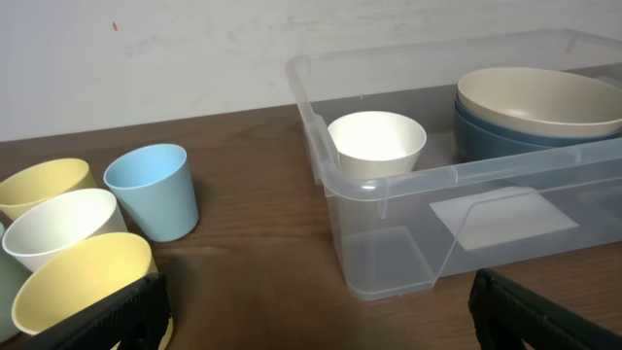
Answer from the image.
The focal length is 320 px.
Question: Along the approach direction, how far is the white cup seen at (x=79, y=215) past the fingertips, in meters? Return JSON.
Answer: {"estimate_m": 0.167}

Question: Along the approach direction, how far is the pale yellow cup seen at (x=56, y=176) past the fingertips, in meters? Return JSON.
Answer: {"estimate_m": 0.217}

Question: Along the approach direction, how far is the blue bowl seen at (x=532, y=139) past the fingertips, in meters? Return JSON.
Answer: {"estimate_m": 0.218}

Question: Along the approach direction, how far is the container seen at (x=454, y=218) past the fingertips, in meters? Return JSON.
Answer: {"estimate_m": 0.110}

